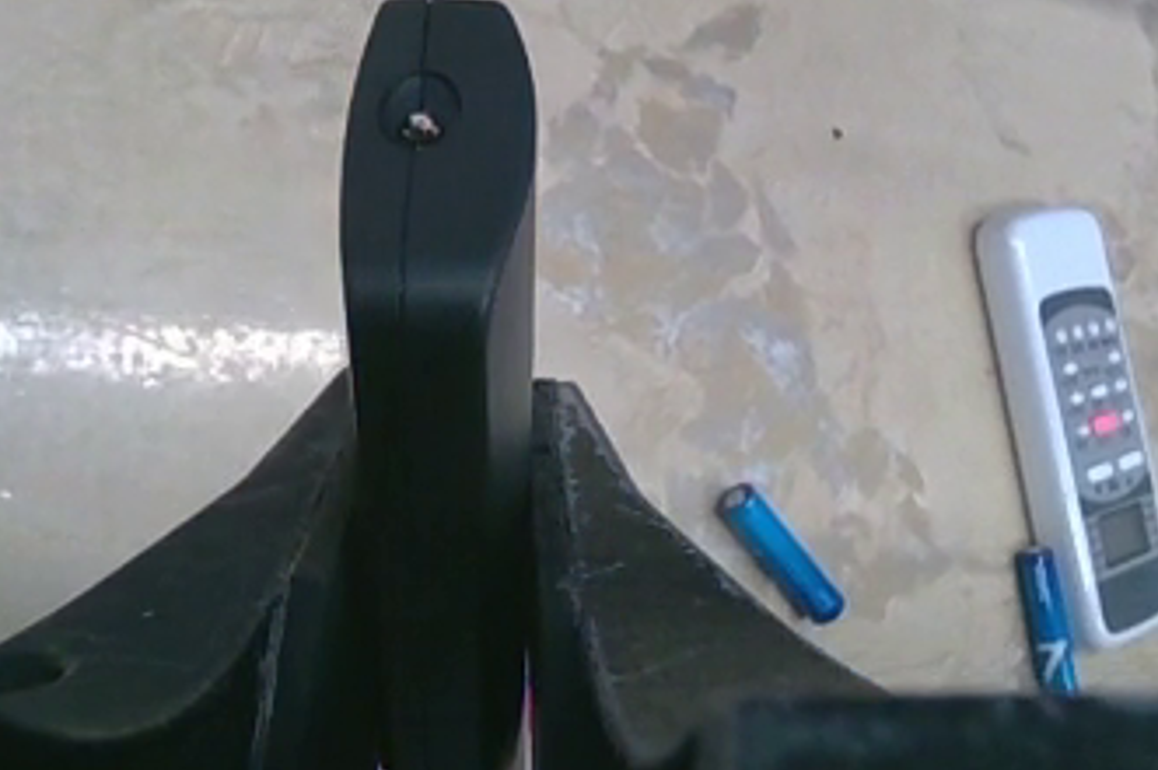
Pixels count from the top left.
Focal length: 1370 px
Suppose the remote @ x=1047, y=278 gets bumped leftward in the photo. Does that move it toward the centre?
yes

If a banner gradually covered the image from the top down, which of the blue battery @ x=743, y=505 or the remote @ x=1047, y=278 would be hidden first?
the remote

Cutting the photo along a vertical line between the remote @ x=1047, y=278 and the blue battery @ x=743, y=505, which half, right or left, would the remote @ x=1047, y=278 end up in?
right

